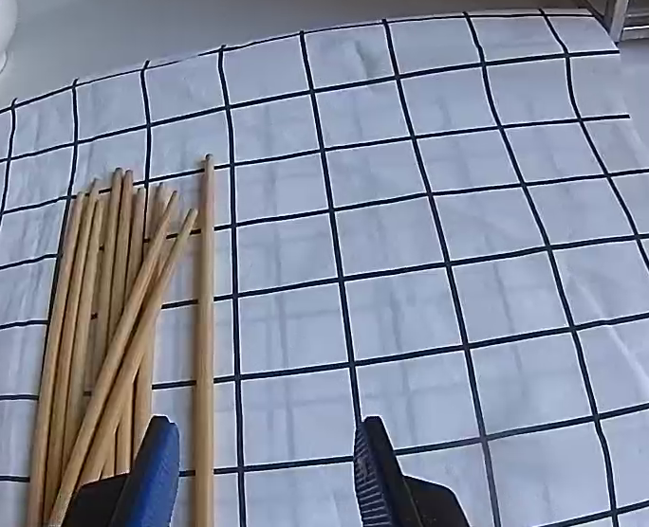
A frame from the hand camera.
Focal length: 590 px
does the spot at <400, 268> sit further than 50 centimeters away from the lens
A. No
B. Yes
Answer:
A.
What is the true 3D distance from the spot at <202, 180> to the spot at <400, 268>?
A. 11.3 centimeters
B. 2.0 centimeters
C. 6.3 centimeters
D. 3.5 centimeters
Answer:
A.
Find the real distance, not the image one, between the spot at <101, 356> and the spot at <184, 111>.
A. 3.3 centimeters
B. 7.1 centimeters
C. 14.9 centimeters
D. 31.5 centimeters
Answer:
C.
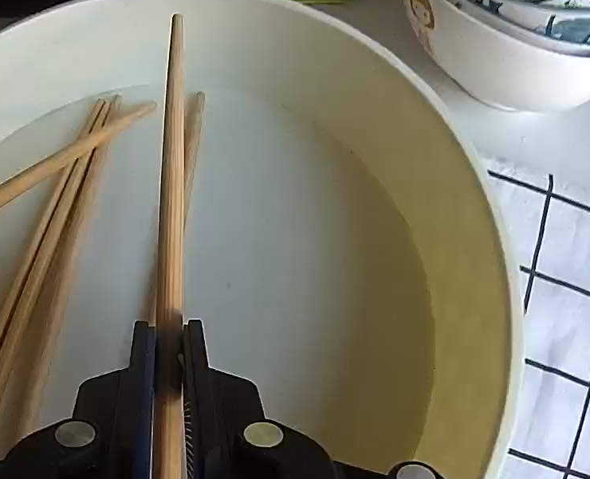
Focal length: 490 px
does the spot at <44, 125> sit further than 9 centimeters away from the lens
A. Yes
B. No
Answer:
A.
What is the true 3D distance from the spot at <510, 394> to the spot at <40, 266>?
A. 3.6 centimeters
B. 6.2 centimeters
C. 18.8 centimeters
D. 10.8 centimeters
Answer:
C.
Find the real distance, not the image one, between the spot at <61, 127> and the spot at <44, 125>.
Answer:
1.3 centimeters
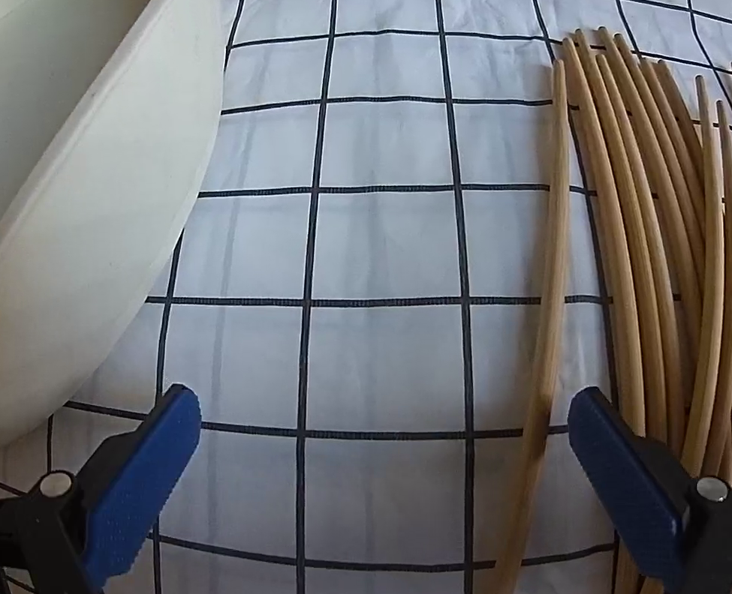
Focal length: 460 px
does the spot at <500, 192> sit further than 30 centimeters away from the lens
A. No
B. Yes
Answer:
A.
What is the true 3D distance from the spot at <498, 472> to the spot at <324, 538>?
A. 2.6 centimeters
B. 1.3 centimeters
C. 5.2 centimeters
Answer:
C.
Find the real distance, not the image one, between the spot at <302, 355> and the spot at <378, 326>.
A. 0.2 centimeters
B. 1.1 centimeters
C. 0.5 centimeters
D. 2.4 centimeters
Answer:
D.
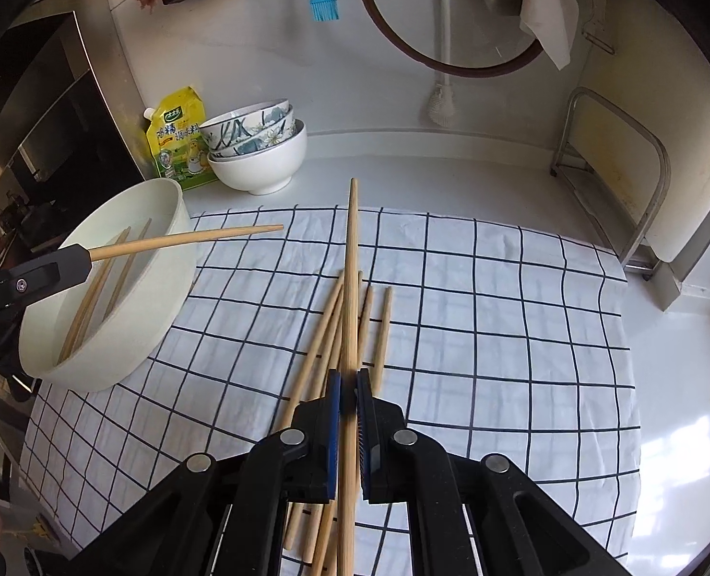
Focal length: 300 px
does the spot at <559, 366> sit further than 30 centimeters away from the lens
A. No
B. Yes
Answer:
A.
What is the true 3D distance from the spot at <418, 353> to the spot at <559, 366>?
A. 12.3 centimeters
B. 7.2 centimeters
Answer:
A.
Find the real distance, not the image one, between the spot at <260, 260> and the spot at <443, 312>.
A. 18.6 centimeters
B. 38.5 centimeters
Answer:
A.
